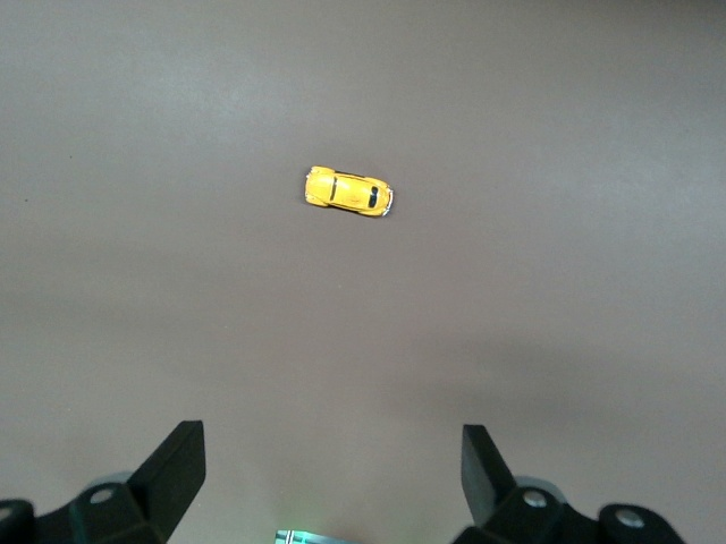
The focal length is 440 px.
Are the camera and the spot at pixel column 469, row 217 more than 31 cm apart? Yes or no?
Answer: Yes
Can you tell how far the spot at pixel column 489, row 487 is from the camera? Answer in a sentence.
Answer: The camera's distance to the spot at pixel column 489, row 487 comes out to 11.6 cm.
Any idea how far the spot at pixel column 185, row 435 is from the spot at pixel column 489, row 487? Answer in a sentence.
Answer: Going straight from the spot at pixel column 185, row 435 to the spot at pixel column 489, row 487 covers 9.4 cm.
